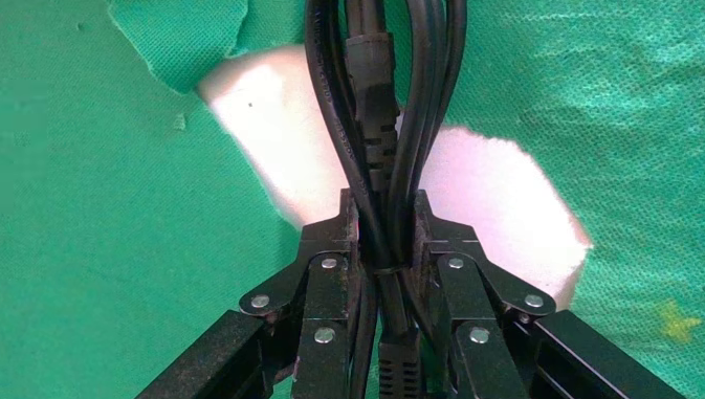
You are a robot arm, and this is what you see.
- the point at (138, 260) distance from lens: 24.1 cm
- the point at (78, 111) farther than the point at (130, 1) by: 3.6 cm
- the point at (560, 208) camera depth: 15.5 cm
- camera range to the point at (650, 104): 13.6 cm
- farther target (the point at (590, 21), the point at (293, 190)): the point at (293, 190)
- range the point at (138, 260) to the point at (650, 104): 23.7 cm
